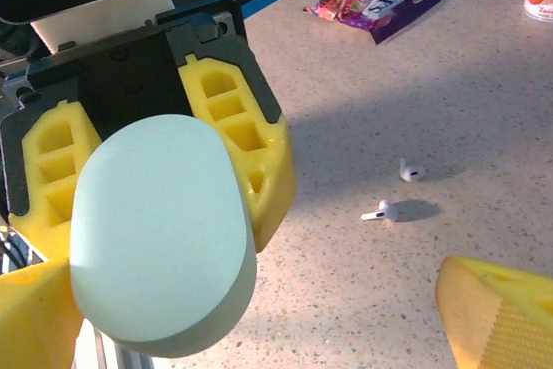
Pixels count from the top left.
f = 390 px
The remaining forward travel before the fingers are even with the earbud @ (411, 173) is 25.3 centimetres.
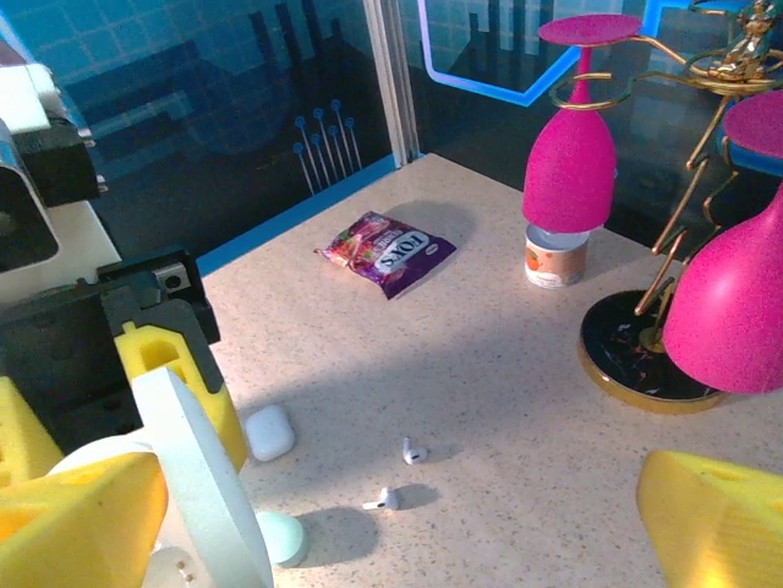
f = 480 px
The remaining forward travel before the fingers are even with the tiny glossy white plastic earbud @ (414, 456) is 27.9 centimetres.
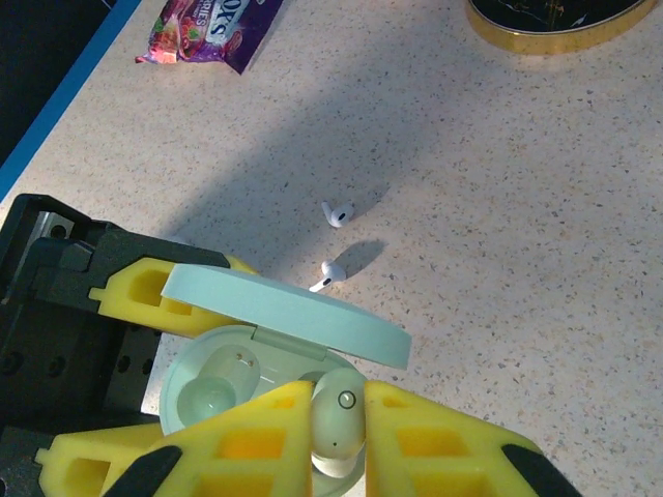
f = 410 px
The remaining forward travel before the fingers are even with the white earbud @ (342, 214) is 24.2 centimetres.
